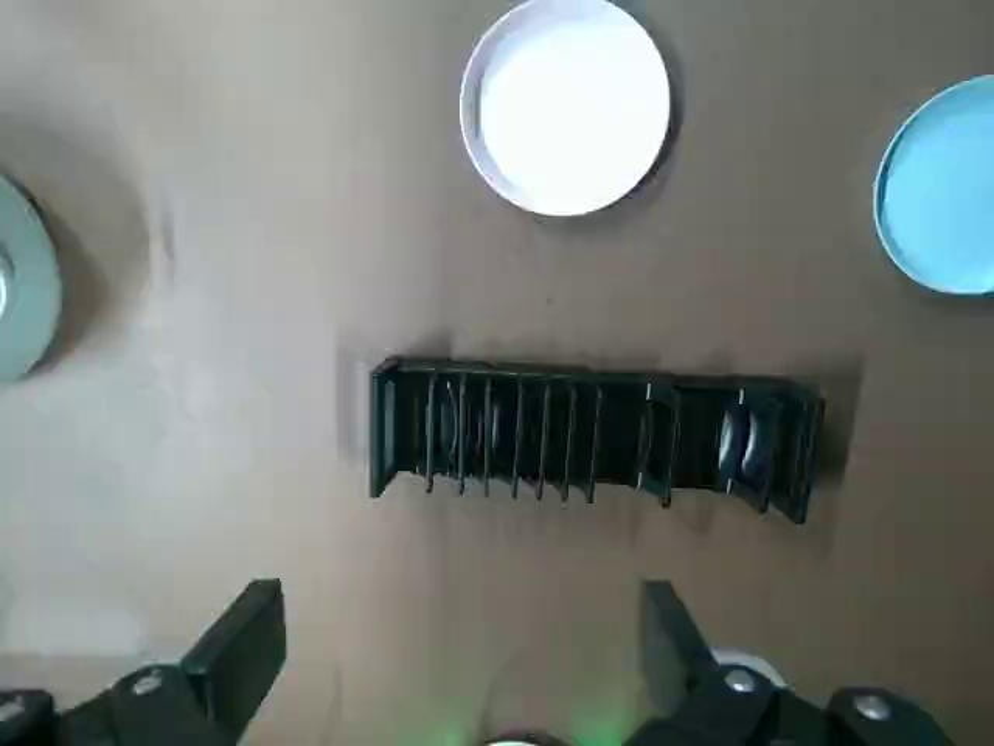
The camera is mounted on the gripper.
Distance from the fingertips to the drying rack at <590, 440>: 0.42m.
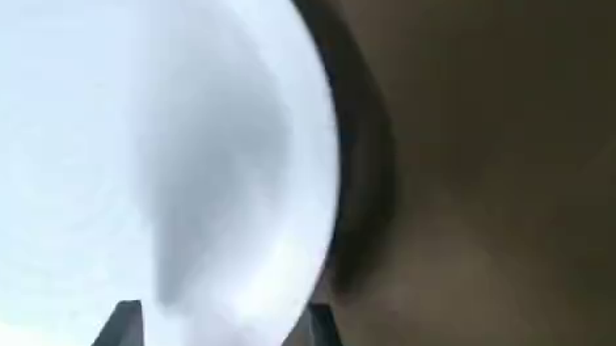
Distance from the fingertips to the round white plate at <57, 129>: 0.08m.
